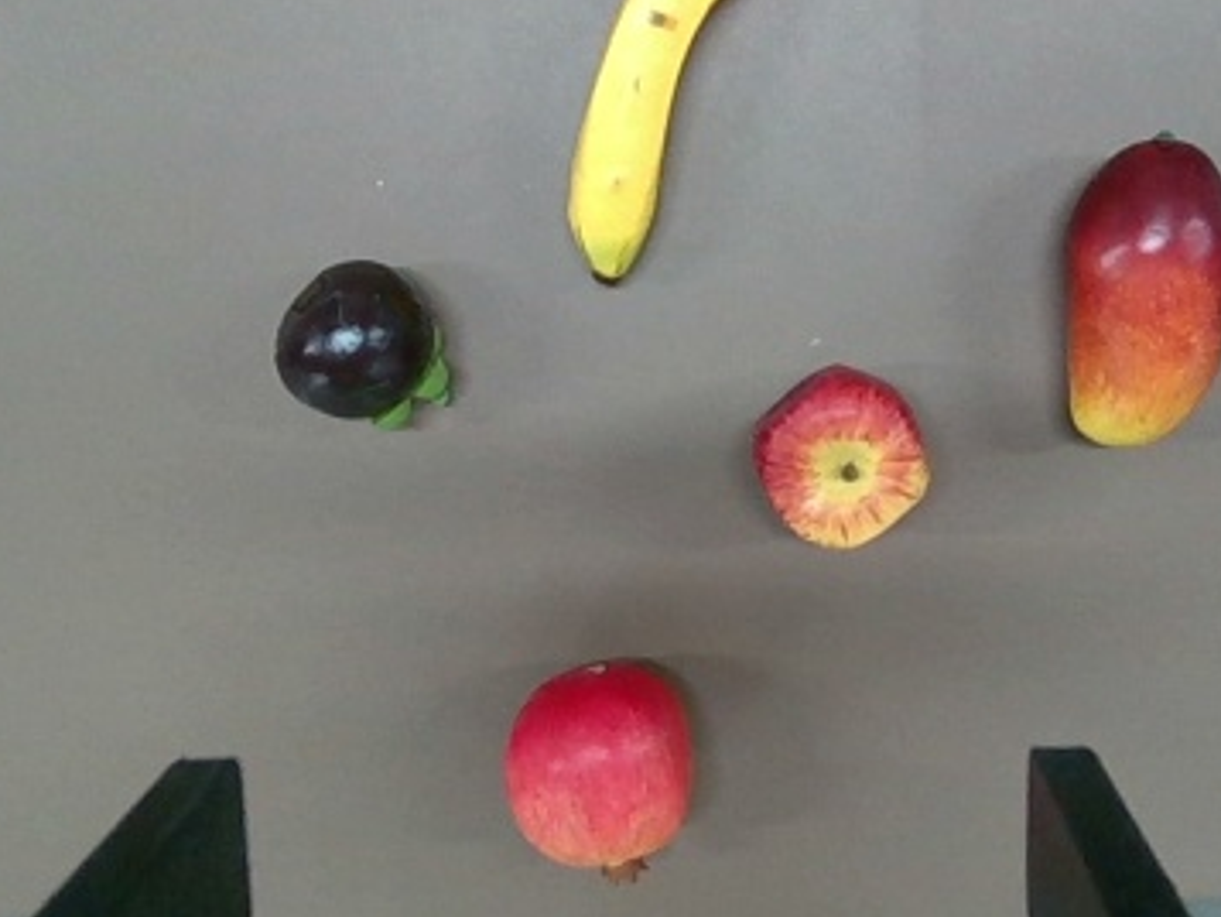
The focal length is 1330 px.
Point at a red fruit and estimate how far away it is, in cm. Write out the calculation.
Pixel: (600, 754)
Opposite edges: (598, 665), (598, 867)
Apparent span = 867 - 665 = 202 px
Real span ≈ 7.6 cm
Depth = focal length · real span / apparent span = 1330 · 7.6 / 202 = 50.0 cm
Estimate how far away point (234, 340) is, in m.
0.56
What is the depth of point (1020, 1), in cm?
54.0
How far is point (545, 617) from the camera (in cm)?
56.9
